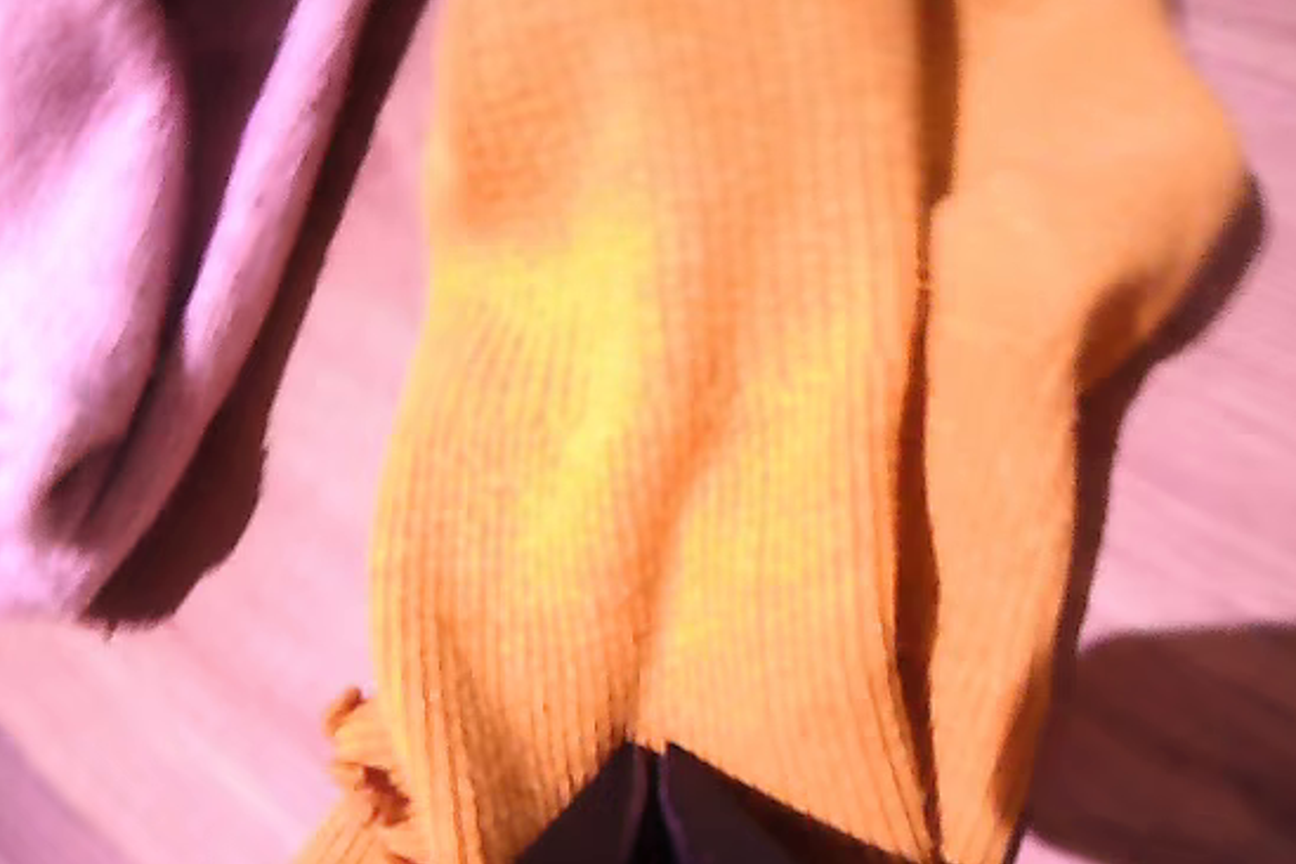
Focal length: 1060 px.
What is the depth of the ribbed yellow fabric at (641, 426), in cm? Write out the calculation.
True span ≈ 8.2 cm
Endpoints: (408, 394), (1072, 485)
Apparent span = √((1072 - 408)² + (485 - 394)²) = 670 px
Distance = focal length × true span / apparent span = 1060 × 8.2 / 670 = 13.0 cm
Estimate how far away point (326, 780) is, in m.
0.15
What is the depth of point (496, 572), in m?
0.13
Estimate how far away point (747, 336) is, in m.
0.13
